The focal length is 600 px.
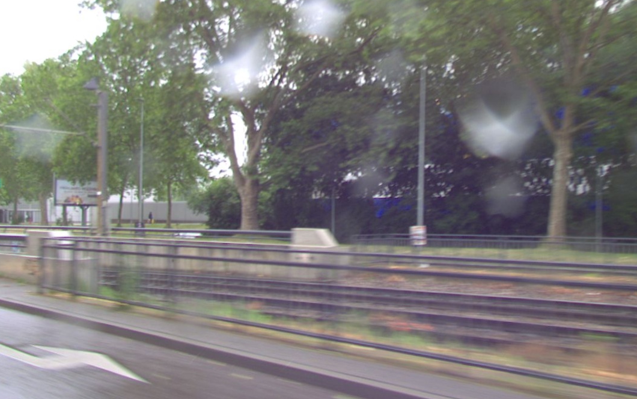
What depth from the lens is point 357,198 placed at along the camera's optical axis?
48.7 metres

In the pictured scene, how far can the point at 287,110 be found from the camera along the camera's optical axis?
4587 centimetres

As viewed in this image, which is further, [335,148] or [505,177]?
[335,148]

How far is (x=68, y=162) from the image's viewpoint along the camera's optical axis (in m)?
48.0

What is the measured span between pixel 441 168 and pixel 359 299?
29872 millimetres

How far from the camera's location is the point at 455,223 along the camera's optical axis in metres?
38.1

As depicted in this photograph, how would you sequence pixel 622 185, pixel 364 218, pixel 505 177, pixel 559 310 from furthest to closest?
pixel 364 218 > pixel 505 177 > pixel 622 185 > pixel 559 310

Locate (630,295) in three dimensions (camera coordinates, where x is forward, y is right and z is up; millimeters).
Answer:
(12091, 6481, -1939)

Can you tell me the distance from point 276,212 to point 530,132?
23.7 metres

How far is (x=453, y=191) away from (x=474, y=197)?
915 cm

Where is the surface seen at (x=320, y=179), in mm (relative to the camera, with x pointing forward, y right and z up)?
(53466, 204, 1768)

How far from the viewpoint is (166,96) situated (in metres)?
39.0

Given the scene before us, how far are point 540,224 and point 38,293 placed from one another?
31.3 metres

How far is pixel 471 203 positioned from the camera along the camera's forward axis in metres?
37.9

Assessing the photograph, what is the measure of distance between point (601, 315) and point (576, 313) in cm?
40

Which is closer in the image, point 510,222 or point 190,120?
point 510,222

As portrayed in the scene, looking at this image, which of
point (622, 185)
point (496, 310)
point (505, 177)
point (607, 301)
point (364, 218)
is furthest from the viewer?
point (364, 218)

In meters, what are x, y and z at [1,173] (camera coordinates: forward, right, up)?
(74.27, -38.06, 3.11)

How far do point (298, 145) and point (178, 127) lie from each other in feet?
27.9

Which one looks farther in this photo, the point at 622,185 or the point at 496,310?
the point at 622,185

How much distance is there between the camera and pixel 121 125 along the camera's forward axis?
144 ft

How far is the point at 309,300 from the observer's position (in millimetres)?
13517

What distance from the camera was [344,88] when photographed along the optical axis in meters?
44.0
